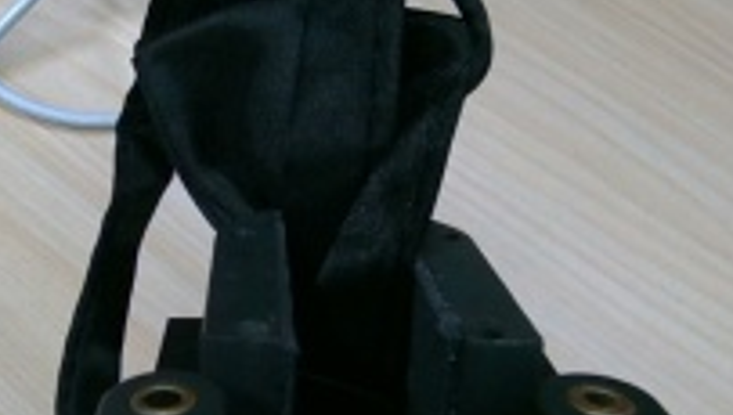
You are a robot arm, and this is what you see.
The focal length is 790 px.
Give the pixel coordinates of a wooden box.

not found

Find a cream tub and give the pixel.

no cream tub in this image

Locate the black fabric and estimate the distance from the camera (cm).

319,106, 10.0 cm

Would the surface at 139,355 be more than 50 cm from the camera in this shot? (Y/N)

N

